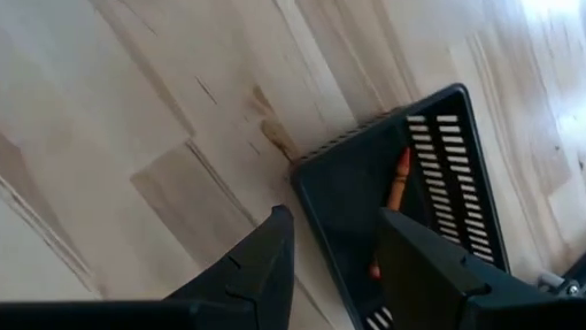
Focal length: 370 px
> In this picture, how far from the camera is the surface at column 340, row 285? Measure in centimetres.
19.9 centimeters.
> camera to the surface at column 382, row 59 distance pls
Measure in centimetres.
The depth is 24.2 centimeters.
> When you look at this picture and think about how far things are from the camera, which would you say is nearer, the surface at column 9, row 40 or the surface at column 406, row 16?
That would be the surface at column 9, row 40.
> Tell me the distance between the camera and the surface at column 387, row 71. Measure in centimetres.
The depth is 24.5 centimeters.
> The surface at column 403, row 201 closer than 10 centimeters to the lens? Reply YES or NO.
NO.
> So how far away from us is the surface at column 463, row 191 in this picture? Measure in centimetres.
It's 23.7 centimeters away.
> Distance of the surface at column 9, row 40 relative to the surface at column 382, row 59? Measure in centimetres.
Roughly 20.1 centimeters in a straight line.
